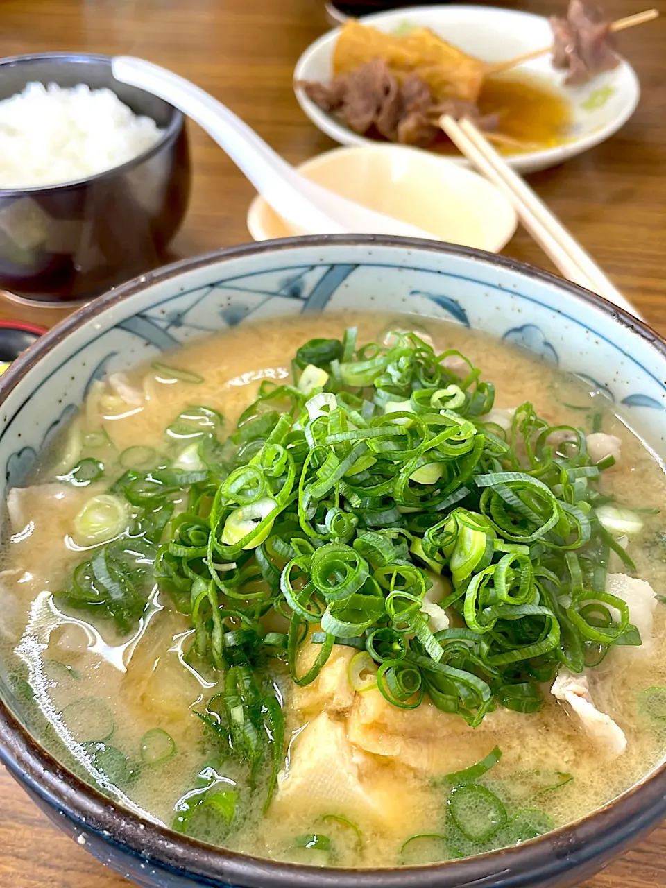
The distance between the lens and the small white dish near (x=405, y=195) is 442 millimeters.
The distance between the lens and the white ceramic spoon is 404 millimeters.
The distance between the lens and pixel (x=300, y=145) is 489 millimeters.
